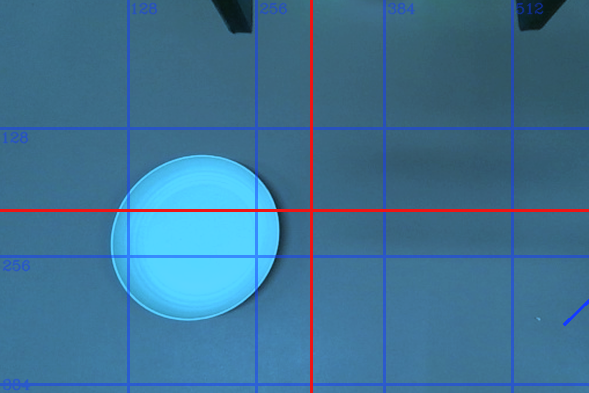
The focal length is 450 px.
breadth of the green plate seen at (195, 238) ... 226 mm
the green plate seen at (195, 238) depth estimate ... 617 mm
